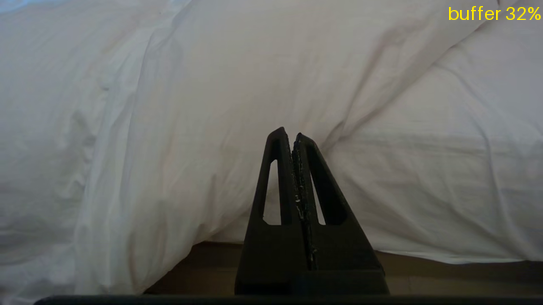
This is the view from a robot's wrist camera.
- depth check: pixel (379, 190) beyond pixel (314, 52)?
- yes
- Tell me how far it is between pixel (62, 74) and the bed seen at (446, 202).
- about 545 mm
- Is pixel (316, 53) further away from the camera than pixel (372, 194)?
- no
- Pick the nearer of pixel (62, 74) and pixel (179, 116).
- pixel (179, 116)
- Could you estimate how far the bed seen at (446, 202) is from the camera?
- about 355 mm
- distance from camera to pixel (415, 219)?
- about 376 mm
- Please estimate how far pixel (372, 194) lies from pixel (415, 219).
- about 78 mm
